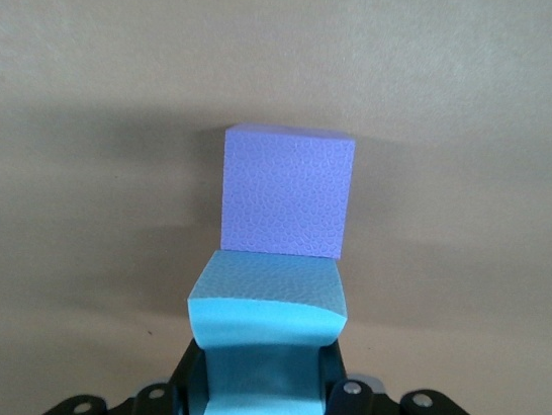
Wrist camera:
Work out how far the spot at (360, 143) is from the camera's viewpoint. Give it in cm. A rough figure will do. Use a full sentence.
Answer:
The camera sees the spot at (360, 143) at a depth of 23 centimetres.
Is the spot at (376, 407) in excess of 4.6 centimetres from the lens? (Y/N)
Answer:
Y
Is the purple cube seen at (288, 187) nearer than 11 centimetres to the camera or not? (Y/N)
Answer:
N
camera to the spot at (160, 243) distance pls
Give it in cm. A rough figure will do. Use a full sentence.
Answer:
Measured from the camera, the spot at (160, 243) is 25 centimetres away.
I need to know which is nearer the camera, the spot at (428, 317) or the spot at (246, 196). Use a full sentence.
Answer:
Measured from the camera, the closer of the spot at (428, 317) and the spot at (246, 196) is the spot at (246, 196).
